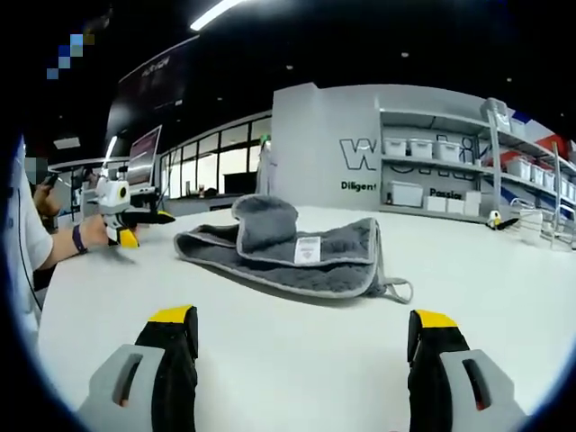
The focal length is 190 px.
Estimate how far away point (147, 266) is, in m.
0.229
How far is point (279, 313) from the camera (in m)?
0.164
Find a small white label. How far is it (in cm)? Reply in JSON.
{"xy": [307, 252], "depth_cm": 23.1}
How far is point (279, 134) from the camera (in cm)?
274.1
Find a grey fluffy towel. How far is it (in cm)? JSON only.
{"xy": [256, 249], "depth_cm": 25.4}
